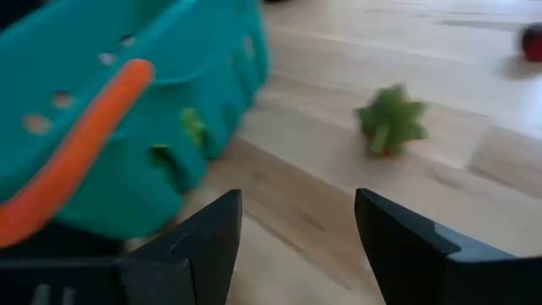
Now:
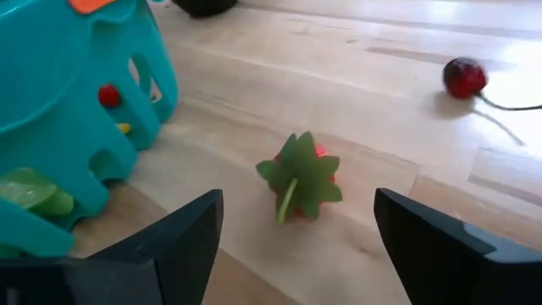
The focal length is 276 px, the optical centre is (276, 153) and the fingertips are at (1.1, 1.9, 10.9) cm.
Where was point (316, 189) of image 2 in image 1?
[403, 130]
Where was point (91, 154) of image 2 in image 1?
[223, 105]
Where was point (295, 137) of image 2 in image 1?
[386, 90]
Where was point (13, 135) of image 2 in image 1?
[190, 82]
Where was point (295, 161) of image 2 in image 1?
[385, 108]
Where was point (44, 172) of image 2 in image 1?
[201, 113]
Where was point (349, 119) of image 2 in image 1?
[424, 83]
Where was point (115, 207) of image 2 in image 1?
[229, 153]
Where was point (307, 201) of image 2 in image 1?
[395, 140]
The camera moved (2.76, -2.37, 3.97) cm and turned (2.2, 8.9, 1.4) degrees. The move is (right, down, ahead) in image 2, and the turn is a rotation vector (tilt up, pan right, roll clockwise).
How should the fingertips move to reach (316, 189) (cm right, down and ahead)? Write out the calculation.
In image 1: (403, 130)
Lens distortion: small
Without the rotation = (403, 130) rotated by (-2.2, -8.9, -1.4) degrees = (353, 139)
Parallax in y = 139 - 189 = -50 px
Pixels from centre = 139 - 153 = -14 px
Depth = (focal length · move down - pixels from centre · move ahead) / parallax = (276 · (-2.37) - (-14) · 3.97) / (-50) = (-654.12 - (-55.58)) / (-50) = -598.54 / (-50) = 12.0 cm
Right of the camera = (x - centre x) · depth / focal length = (316 - 276) · 12.0 / 276 = 1.7 cm
Down from the camera = (y - centre y) · depth / focal length = (189 - 153) · 12.0 / 276 = 1.6 cm
From the fingertips = (right, down, depth) - fingertips = (1.7, 1.6, 12.0) - (1.1, 1.9, 10.9) = (0.6, -0.3, 1.1) cm
Between the fingers? maybe
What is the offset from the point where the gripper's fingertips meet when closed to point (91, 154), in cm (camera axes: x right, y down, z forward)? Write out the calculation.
In image 1: (223, 105)
Lens distortion: small
Without the rotation = (223, 105) rotated by (-2.2, -8.9, -1.4) degrees = (176, 116)
Parallax in x = 176 - 91 = 85 px
Pixels from centre = 176 - 276 = -100 px
Depth = (focal length · move right - pixels from centre · move ahead) / parallax = (276 · 2.76 - (-100) · 3.97) / 85 = (761.76 - (-397)) / 85 = 1158.76 / 85 = 13.6 cm
Right of the camera ≈ -9.3 cm
Down from the camera ≈ 0.1 cm
From the fingertips = (right, down, depth) - fingertips = (-9.3, 0.1, 13.6) - (1.1, 1.9, 10.9) = (-10.4, -1.8, 2.7) cm
Between the fingers? no
